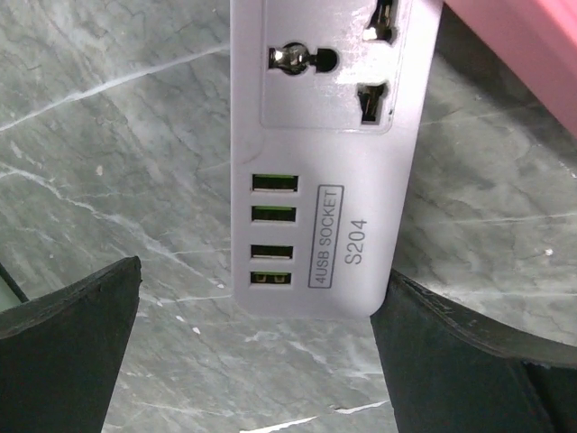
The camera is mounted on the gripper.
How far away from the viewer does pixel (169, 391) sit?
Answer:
23.0cm
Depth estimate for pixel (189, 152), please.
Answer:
16.0cm
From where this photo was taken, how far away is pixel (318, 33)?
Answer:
9.2cm
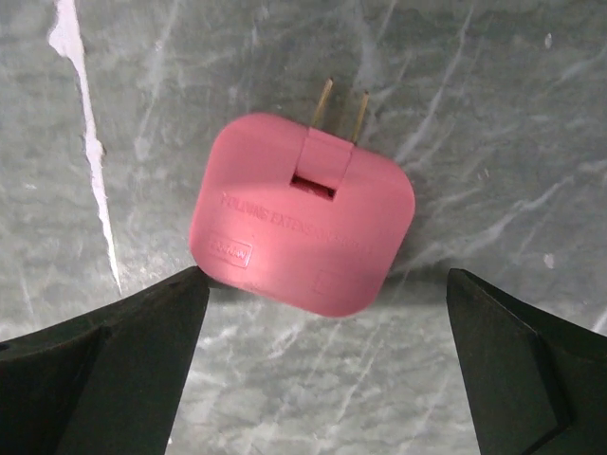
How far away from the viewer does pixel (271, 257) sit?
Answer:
13.5cm
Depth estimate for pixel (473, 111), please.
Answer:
12.9cm
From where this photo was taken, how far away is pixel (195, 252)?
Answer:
13.8cm
